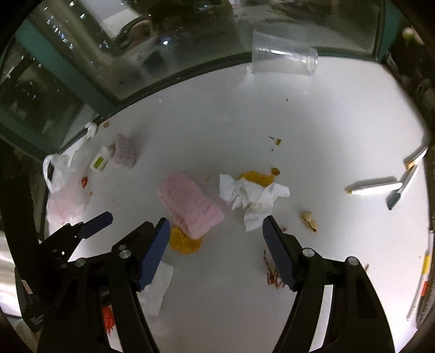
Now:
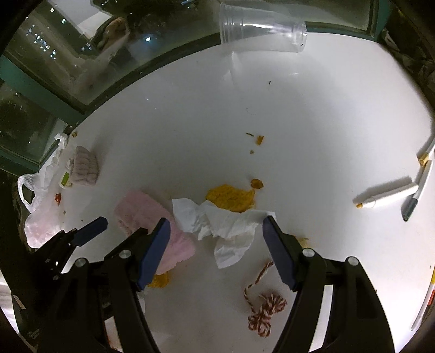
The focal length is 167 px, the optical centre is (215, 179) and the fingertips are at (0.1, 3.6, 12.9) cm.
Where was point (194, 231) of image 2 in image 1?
[231, 200]
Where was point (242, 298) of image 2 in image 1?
[262, 258]
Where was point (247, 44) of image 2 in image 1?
[271, 65]
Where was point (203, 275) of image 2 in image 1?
[231, 239]
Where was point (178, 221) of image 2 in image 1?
[219, 190]
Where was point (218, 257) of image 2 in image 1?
[247, 221]
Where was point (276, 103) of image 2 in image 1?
[291, 115]
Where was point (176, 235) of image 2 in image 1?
[208, 206]
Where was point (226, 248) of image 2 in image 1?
[253, 214]
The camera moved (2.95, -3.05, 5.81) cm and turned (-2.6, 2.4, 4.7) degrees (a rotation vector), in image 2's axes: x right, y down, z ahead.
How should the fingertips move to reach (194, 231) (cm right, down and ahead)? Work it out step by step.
Same point in image 1: (231, 200)
Lens distortion: small
Without the rotation = (231, 200) rotated by (2.6, -2.4, -4.7) degrees = (225, 191)
Disparity in y = 191 − 231 = -40 px
Pixels from centre = 191 − 179 = 12 px
Depth = (focal length × move down − pixels from centre × move ahead) / disparity = (167 × (-3.05) − 12 × 5.81) / (-40) = (-509.35 − 69.72) / (-40) = -579.07 / (-40) = 14.5 cm
Right of the camera ≈ -2.0 cm
Down from the camera ≈ 4.7 cm
Offset = (right, down, depth) − fingertips = (-2.0, 4.7, 14.5) − (0.1, 3.6, 12.9) = (-2.1, 1.1, 1.6) cm
If I closed now, would that point be between the fingertips? maybe
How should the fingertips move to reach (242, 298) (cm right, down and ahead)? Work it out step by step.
Same point in image 1: (262, 258)
Lens distortion: too large to triangulate
Depth ≈ 12.9 cm
Right of the camera ≈ 2.6 cm
Down from the camera ≈ 11.5 cm
Offset = (right, down, depth) − fingertips = (2.6, 11.5, 12.9) − (0.1, 3.6, 12.9) = (2.5, 7.9, 0.0) cm
If I closed now, would that point be between the fingertips? no
